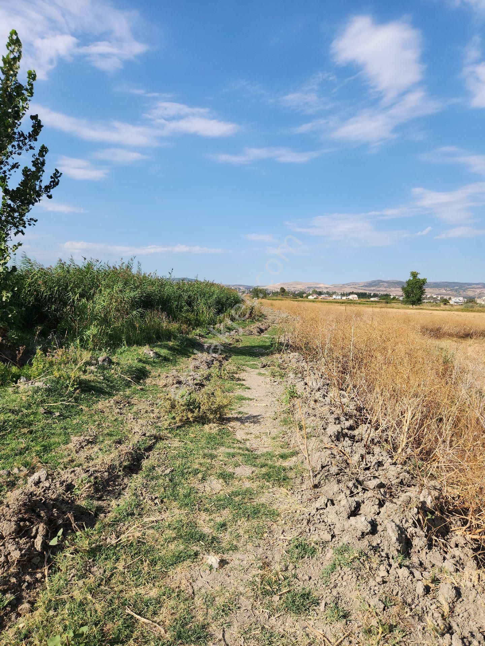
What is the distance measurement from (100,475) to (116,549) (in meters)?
1.01

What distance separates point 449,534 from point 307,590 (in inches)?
56.9

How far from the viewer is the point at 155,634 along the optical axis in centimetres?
222

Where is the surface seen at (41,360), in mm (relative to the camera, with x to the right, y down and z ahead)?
(-3443, 644, 6344)

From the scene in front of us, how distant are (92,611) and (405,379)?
4.58 m

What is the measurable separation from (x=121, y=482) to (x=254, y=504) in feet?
4.51

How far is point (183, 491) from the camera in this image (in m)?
3.72

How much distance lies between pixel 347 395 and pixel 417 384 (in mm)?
1226

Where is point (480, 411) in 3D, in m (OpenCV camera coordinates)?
(2.97, 1.11, 4.61)

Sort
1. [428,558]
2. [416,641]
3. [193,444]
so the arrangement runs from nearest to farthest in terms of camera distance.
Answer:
[416,641], [428,558], [193,444]

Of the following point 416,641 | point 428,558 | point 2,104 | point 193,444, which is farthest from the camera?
point 2,104

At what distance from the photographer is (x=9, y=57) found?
6.71m

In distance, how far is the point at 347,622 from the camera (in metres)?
2.34

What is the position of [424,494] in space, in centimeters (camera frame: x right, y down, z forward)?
(162, 152, 329)

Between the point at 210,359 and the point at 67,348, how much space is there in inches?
132

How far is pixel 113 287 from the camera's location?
10297 millimetres

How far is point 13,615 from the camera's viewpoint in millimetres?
2275

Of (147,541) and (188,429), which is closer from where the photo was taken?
(147,541)

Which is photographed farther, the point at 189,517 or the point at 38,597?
the point at 189,517

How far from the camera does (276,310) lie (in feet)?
107

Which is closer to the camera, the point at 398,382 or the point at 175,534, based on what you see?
the point at 175,534

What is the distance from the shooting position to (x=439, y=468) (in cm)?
390

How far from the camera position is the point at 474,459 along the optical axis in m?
3.76
